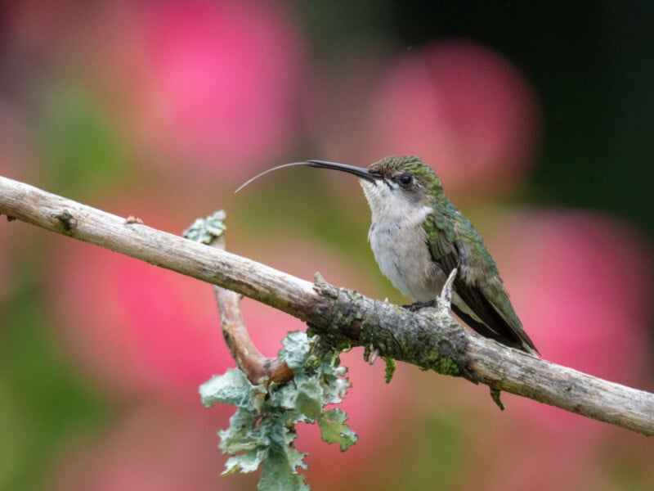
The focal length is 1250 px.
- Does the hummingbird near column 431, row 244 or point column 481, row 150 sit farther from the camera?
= point column 481, row 150
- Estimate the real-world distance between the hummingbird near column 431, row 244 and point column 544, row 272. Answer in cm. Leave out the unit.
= 9.8
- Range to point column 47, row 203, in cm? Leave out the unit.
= 28.0
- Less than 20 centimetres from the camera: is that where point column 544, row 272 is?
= No
